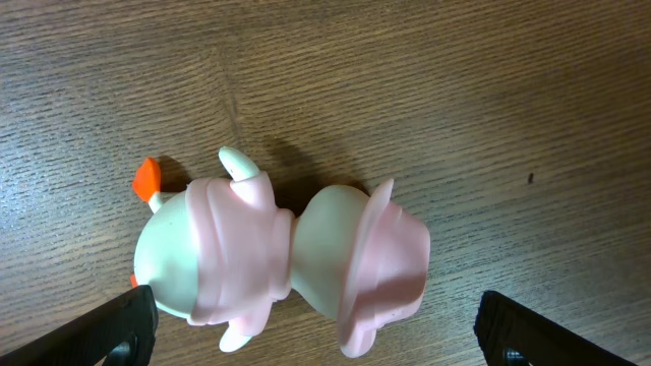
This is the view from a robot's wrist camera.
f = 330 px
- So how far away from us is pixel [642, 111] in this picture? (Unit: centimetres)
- about 17.1 centimetres
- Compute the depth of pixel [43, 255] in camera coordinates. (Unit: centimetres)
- about 13.9 centimetres
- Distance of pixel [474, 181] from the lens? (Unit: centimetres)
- about 16.2 centimetres
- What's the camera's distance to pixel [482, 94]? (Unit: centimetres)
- about 15.8 centimetres
